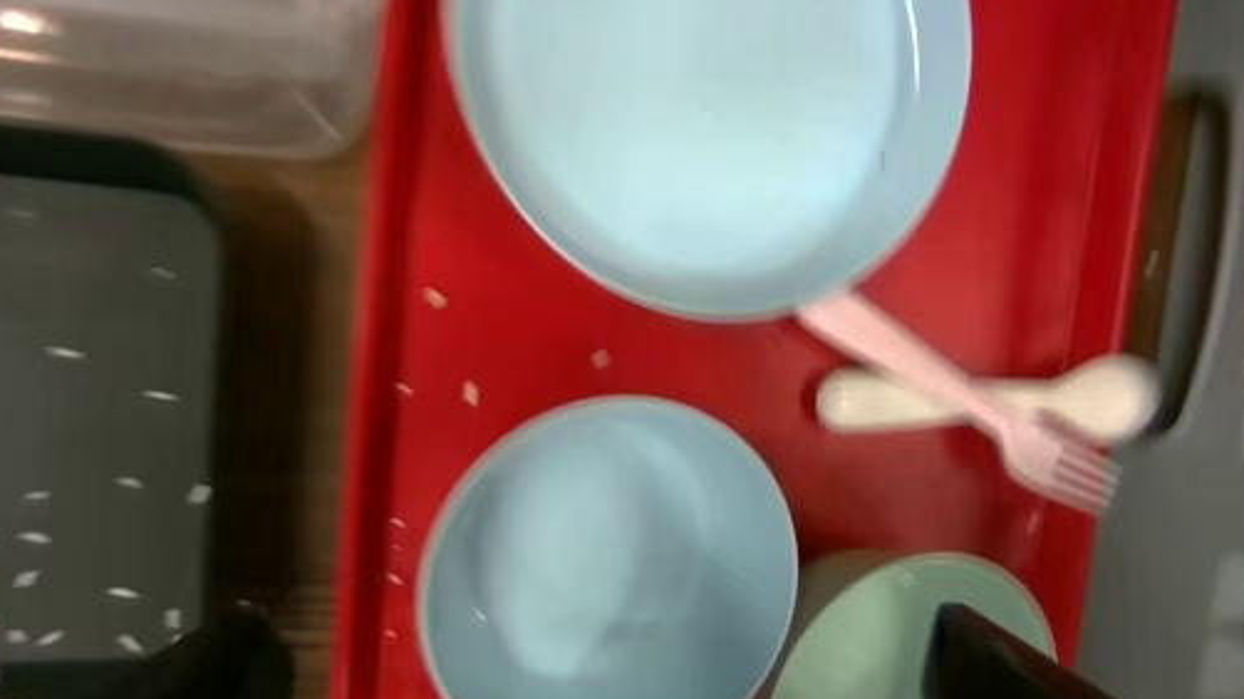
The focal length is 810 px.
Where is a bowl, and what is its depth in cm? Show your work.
Location: (610, 571)
Edges: (432, 533), (783, 641)
Size in the image = √((783 − 432)² + (641 − 533)²) = 367 px
Real size ≈ 12.0 cm
Depth = focal length × real size / size in the image = 810 × 12.0 / 367 = 26.5 cm
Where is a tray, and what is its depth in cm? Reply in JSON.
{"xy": [1007, 281], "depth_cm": 32.4}
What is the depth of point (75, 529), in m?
0.245
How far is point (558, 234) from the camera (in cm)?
26.1
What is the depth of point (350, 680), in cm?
25.9
